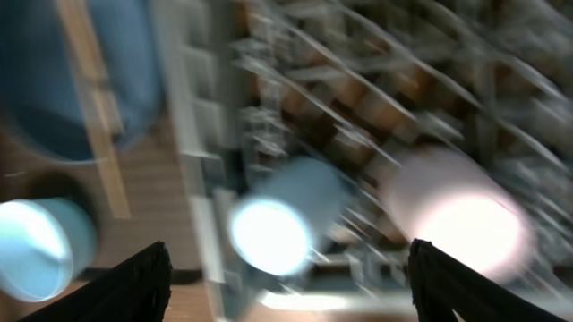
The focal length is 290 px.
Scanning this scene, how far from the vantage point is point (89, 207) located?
35.2 centimetres

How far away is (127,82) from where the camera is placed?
1.010ft

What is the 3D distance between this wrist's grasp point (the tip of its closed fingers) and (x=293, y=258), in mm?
94

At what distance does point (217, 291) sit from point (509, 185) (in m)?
0.241

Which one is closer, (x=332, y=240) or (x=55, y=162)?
(x=332, y=240)

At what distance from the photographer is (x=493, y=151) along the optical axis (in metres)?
0.229

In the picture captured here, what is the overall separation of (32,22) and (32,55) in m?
0.033

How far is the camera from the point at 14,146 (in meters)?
0.364

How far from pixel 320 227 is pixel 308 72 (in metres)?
0.136

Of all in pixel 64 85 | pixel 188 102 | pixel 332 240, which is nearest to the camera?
pixel 188 102

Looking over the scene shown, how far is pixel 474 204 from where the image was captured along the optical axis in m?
0.155

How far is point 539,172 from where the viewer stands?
0.220m

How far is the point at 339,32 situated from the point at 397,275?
22.5 cm

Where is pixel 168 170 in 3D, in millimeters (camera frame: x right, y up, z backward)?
(-126, -12, -318)

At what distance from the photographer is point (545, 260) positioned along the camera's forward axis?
0.236 meters

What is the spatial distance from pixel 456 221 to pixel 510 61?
142 mm

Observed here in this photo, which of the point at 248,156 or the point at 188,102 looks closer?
the point at 188,102

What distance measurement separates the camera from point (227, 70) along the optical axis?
0.250 m

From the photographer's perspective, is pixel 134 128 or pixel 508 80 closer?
pixel 508 80

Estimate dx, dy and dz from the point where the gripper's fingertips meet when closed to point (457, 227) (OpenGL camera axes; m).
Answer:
(0.096, -0.003, -0.064)

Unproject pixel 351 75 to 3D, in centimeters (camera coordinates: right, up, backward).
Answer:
(5.8, 7.2, -24.8)

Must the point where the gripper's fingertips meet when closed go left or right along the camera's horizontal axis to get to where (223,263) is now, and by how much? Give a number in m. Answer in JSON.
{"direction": "left", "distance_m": 0.045}

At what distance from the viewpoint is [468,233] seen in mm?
157

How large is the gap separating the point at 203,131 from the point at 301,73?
0.341ft

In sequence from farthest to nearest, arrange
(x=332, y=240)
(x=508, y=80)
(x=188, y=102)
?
(x=332, y=240), (x=508, y=80), (x=188, y=102)

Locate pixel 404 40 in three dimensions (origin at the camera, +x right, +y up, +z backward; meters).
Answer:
(0.096, 0.095, -0.230)

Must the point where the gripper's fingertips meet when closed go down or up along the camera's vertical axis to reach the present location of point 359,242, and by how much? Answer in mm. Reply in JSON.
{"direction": "down", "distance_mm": 45}
